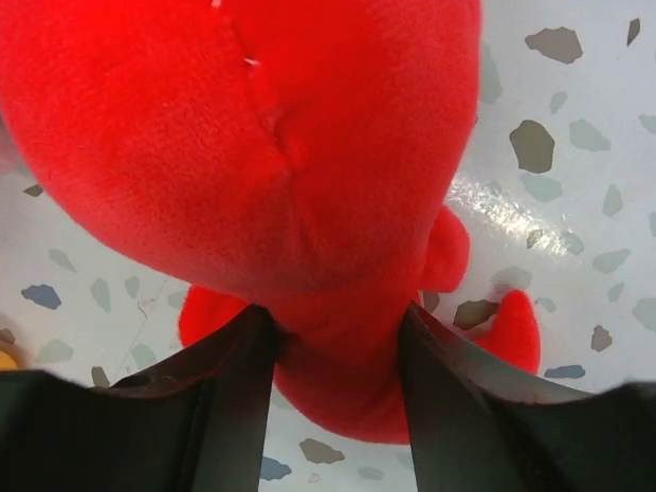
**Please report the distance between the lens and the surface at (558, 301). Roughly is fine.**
It's 167 millimeters away.

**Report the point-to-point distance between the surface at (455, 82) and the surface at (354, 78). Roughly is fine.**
I'd say 22 millimeters.

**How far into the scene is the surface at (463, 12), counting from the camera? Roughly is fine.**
81 millimeters from the camera.

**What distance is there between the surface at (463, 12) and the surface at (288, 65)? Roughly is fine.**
My estimate is 37 millimeters.

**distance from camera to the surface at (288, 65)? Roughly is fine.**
Close to 75 millimeters.

